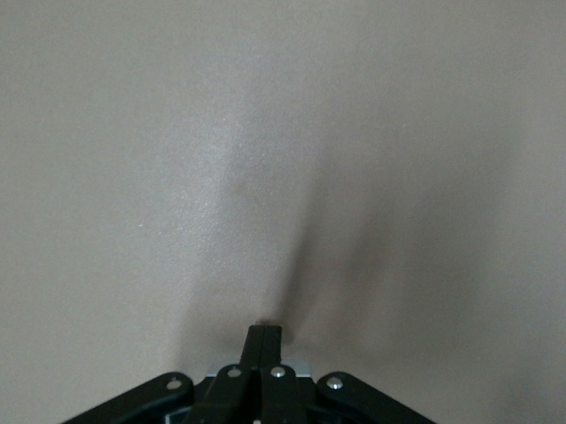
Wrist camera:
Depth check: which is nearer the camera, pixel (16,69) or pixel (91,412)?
Pretty sure it's pixel (91,412).
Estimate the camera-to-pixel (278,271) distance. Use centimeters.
About 15.5 cm from the camera.
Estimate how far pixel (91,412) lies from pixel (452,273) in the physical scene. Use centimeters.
14.4 cm
